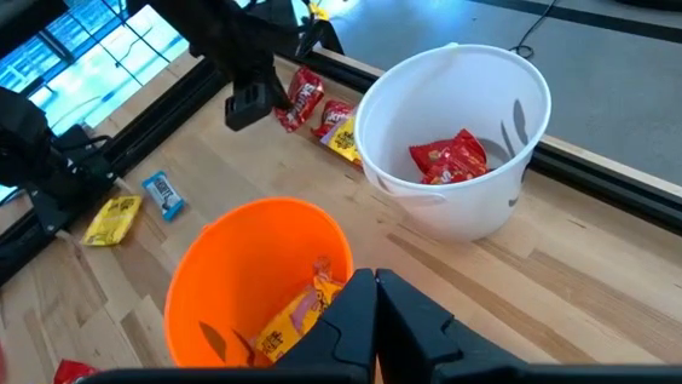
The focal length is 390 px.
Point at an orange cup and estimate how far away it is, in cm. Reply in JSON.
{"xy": [243, 273], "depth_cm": 35.0}
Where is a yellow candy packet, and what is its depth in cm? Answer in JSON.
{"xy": [109, 228], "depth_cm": 52.7}
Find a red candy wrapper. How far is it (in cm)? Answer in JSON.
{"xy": [305, 90], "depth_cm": 50.4}
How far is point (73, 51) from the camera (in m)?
3.029
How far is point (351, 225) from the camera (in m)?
0.414
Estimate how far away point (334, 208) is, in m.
0.433
